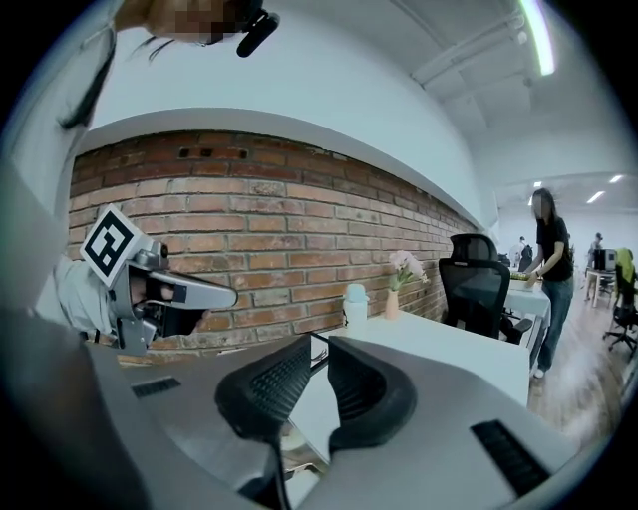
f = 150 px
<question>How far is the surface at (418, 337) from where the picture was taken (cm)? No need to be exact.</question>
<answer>The depth is 42cm.</answer>
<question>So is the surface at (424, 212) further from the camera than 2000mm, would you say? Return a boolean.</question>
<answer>false</answer>
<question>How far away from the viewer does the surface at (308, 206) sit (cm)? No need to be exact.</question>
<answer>Somewhere near 50cm.</answer>
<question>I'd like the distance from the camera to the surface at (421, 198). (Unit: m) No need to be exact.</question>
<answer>0.81m.</answer>
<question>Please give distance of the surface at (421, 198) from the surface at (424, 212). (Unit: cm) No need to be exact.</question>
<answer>approx 9cm</answer>
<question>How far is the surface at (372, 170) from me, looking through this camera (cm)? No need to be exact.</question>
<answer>62cm, roughly.</answer>
